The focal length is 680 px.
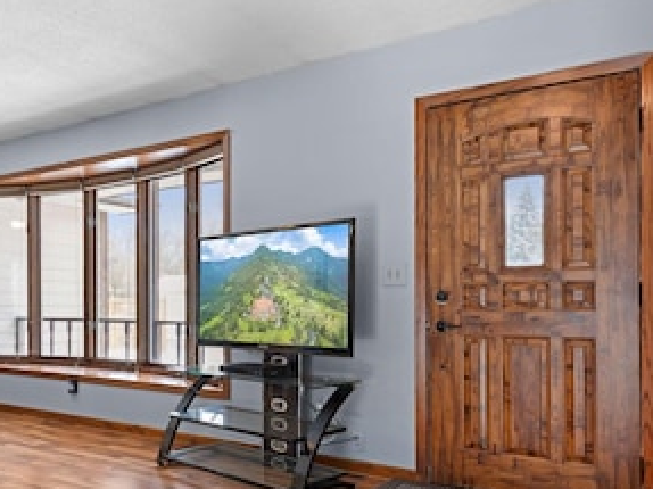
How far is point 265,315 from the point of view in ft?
12.1

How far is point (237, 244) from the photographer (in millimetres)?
3824

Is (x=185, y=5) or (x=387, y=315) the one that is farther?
(x=387, y=315)

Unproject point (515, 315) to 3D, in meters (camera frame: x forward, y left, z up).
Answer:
(3.50, -0.85, -0.35)

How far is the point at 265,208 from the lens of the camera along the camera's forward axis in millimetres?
4150

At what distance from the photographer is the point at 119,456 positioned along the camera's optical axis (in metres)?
3.86

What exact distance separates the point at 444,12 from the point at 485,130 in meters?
0.59

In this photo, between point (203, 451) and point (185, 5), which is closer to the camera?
point (185, 5)

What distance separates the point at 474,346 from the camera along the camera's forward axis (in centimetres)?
358

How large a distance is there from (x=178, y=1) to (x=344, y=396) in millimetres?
2014

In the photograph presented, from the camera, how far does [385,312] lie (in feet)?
12.3

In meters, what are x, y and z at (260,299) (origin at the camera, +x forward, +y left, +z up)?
(3.69, 0.37, -0.30)

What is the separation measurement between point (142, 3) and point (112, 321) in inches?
111

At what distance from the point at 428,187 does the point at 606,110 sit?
0.81 metres

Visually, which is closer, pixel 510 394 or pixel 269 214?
pixel 510 394

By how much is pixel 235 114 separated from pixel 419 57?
1.15m

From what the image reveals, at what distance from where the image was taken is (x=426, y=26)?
3665mm

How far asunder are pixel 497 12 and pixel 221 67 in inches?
57.0

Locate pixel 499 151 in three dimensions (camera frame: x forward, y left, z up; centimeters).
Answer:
(360, -79, 43)

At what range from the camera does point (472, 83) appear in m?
3.68

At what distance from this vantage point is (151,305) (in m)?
4.96
